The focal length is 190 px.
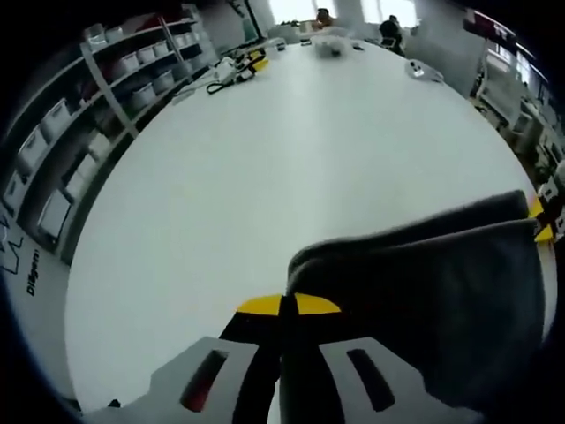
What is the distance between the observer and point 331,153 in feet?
0.723

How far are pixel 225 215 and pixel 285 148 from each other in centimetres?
12.0

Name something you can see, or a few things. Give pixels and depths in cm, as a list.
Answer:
- grey towel (424, 309): 9.5 cm
- white table (291, 159): 23.0 cm

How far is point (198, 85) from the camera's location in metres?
0.721

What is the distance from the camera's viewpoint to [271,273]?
6.23 inches

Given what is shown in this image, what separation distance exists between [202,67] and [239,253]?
408.8 centimetres

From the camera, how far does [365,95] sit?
291 millimetres

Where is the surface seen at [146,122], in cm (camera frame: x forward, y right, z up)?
(191.7, -200.0, 128.1)

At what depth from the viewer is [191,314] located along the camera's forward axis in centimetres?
15.0

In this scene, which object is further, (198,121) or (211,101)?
(211,101)

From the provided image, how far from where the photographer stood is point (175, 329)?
142mm

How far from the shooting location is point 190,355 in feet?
0.166

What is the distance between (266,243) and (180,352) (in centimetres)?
15.2

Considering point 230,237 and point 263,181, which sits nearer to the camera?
point 230,237

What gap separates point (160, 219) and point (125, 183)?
10.95 inches

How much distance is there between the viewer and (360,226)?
0.162 metres

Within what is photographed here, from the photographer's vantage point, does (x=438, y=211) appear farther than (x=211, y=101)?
No

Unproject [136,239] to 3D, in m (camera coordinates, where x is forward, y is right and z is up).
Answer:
(0.227, -0.240, -0.046)
